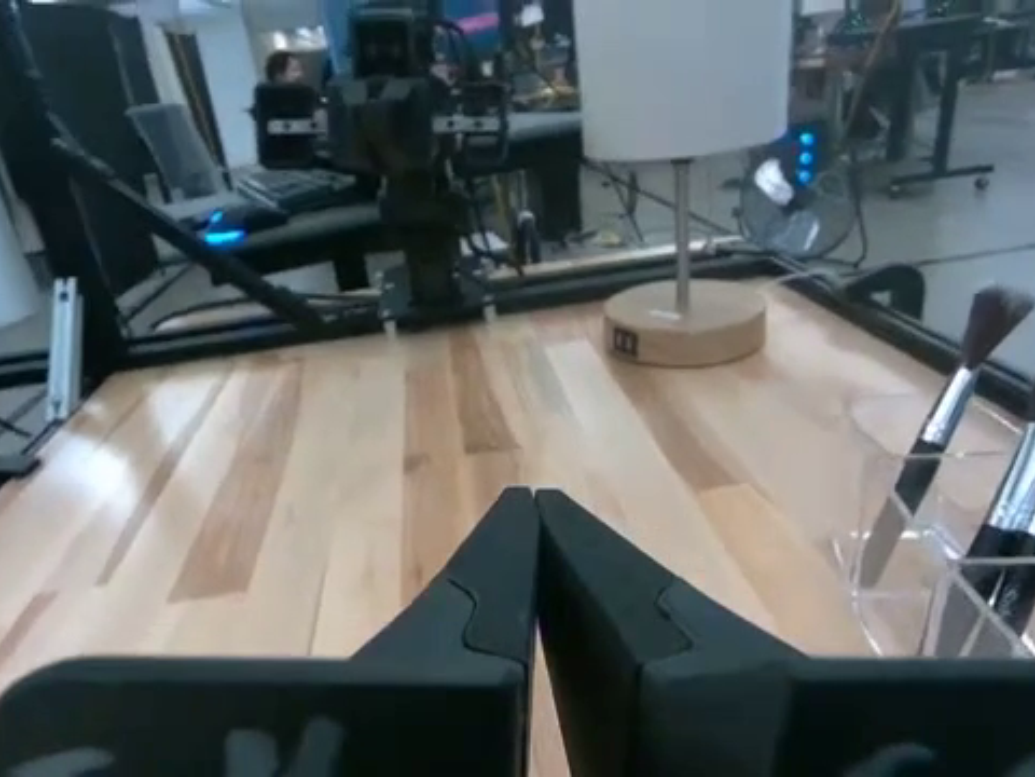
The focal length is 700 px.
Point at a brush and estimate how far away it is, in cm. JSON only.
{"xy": [1003, 305], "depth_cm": 30.4}
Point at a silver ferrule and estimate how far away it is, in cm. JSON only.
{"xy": [945, 417], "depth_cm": 32.1}
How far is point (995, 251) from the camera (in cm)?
325.3
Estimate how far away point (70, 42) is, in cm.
321.6
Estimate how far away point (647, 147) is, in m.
0.515
